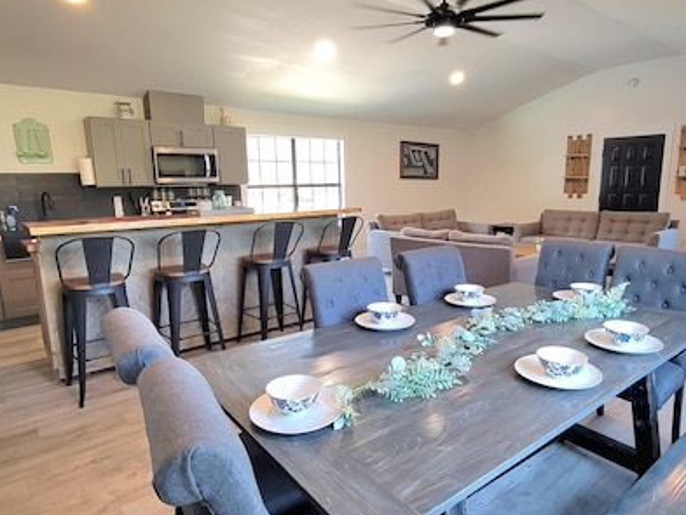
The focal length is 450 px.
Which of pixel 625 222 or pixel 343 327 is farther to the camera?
pixel 625 222

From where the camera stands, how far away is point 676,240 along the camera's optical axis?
18.3 ft

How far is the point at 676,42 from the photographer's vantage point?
4.96 meters

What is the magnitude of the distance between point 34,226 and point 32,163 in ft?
7.78

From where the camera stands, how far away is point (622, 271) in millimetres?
2298

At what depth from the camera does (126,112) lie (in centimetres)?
518

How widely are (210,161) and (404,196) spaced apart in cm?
371

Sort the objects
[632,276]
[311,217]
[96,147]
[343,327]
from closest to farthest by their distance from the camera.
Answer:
[343,327], [632,276], [311,217], [96,147]

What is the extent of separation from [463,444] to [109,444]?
2147mm

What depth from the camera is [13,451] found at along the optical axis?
2.46 meters

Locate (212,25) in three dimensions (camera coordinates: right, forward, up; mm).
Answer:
(-1152, 4181, 2094)

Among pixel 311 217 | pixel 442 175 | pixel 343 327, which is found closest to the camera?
pixel 343 327

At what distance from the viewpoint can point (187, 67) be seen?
4.85 m

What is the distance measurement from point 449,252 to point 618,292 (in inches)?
34.0

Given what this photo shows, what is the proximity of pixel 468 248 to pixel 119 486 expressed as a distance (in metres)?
3.46

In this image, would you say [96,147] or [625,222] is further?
[625,222]

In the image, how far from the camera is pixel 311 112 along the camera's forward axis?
667cm

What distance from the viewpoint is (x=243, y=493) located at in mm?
716

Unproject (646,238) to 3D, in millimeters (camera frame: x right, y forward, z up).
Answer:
(4104, 5674, 252)

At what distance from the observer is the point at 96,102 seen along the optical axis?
5.05 meters

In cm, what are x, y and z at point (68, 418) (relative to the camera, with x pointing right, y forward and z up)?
(-158, 275, -94)

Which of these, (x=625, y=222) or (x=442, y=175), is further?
(x=442, y=175)

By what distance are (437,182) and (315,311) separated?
7.06 metres
